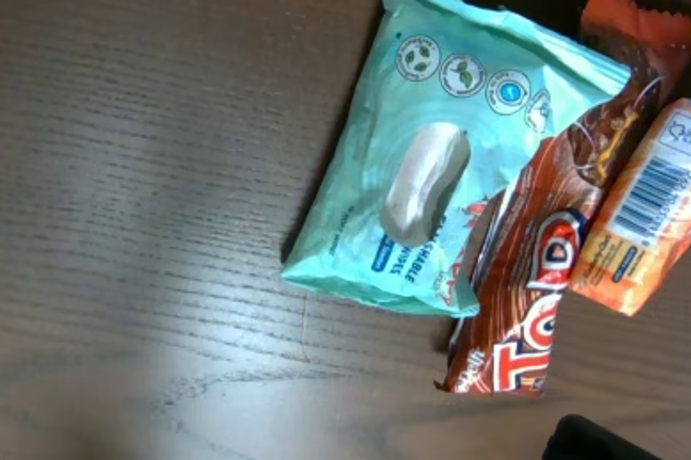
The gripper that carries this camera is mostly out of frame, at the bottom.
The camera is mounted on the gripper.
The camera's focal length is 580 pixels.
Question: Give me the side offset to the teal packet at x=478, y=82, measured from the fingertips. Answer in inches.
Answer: 2.6in to the right to line up with the teal packet at x=478, y=82.

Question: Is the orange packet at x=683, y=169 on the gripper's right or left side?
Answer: Confirmed: right.

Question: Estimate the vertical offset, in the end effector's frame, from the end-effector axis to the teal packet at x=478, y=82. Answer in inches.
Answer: The up/down move of the end effector in its own frame that lines it up with the teal packet at x=478, y=82 is 1.5in up.

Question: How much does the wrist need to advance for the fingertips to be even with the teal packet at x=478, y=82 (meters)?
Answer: Close to 0.112m.

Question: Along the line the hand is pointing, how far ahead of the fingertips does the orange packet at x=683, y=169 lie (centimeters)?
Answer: Roughly 12.1cm ahead of the tips.

